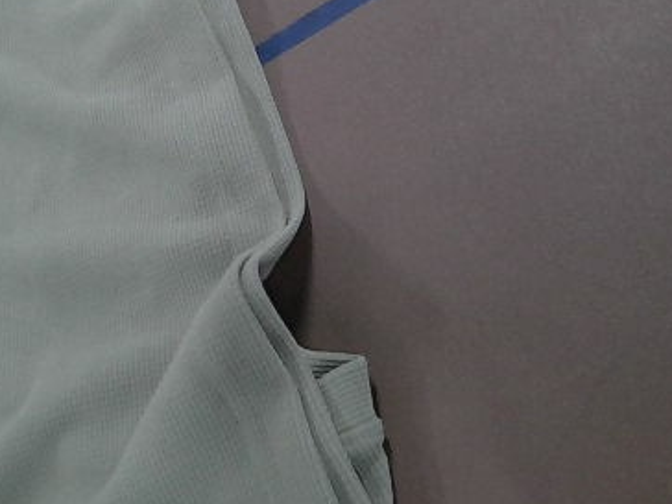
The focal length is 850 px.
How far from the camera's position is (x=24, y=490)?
30.9 centimetres

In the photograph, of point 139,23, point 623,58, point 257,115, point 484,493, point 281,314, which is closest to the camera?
point 484,493

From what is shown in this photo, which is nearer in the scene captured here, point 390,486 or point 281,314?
point 390,486

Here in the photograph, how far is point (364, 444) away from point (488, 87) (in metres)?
0.123

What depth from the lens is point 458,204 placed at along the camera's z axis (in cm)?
28.1

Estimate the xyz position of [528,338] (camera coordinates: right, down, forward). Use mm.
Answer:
(57, 26, 260)

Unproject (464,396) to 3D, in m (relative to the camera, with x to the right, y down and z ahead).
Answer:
(0.038, 0.043, 0.262)

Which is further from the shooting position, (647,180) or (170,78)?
(170,78)

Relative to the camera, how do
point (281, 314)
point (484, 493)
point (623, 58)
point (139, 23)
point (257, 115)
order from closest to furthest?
point (484, 493) < point (623, 58) < point (281, 314) < point (257, 115) < point (139, 23)

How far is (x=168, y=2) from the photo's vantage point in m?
0.349

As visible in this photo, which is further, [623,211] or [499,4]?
[499,4]

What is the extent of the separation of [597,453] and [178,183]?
17.3 cm

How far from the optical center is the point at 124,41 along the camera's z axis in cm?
35.6

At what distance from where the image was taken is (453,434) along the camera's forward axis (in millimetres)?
260

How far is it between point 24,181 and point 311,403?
0.560ft

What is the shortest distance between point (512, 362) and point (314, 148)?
104 millimetres

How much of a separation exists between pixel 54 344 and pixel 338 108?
5.56 inches

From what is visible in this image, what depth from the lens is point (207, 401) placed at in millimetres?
282

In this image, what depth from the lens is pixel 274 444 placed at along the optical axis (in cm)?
27.7

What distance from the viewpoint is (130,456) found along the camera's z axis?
291 millimetres

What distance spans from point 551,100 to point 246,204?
0.358 feet

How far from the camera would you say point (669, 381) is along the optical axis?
0.243m

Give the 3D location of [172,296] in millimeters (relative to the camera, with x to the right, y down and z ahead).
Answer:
(-60, 16, 308)
